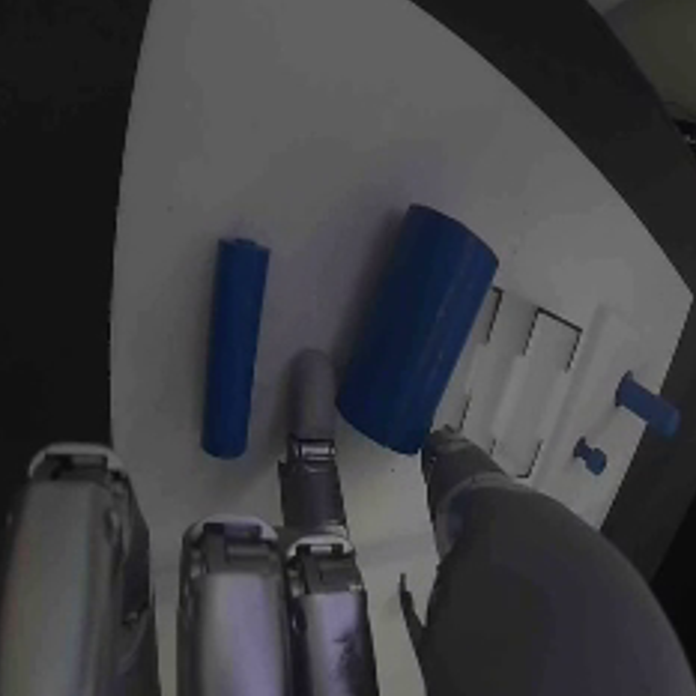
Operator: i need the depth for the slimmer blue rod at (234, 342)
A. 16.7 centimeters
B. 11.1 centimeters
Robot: B. 11.1 centimeters
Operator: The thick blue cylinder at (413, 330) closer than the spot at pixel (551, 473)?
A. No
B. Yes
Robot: B. Yes
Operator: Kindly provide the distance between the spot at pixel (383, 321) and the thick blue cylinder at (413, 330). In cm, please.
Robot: 1.0 centimeters
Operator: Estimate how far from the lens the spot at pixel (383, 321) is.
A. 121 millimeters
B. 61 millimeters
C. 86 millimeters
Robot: A. 121 millimeters
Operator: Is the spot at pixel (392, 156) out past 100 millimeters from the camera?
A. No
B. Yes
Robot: B. Yes
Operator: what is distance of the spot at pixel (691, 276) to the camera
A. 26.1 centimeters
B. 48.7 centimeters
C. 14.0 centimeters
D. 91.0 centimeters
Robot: A. 26.1 centimeters
